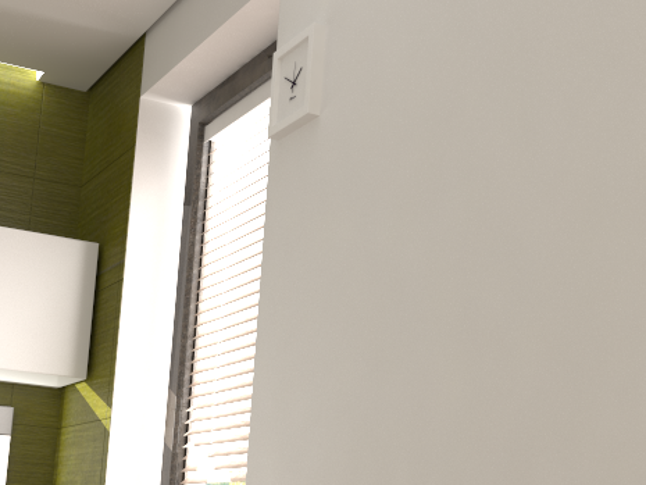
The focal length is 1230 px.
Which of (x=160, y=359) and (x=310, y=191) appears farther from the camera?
(x=160, y=359)

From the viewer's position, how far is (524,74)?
5.78 ft

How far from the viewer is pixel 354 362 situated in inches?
81.2

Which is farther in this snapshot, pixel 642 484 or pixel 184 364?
pixel 184 364

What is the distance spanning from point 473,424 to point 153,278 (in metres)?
2.12

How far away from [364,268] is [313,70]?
1.54ft

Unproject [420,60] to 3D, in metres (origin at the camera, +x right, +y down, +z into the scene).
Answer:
(0.16, -0.29, 2.04)

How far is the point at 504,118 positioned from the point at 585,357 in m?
0.42

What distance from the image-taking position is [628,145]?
1.53 m

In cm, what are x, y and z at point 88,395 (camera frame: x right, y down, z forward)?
(-73, 47, 379)

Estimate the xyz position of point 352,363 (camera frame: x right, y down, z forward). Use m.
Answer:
(0.05, 0.20, 2.07)

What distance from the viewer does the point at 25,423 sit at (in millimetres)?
3997

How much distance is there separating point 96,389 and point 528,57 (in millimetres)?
2302

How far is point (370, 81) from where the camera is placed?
2188mm

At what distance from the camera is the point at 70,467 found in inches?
151

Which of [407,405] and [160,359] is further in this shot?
[160,359]

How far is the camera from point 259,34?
3287mm

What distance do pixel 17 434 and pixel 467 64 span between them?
2.56 metres

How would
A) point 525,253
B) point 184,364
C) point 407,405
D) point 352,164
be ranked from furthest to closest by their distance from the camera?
point 184,364, point 352,164, point 407,405, point 525,253

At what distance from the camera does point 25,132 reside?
4191 mm

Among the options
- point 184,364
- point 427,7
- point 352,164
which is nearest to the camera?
point 427,7

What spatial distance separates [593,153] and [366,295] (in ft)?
1.92

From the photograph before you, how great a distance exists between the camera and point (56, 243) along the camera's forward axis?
3818mm
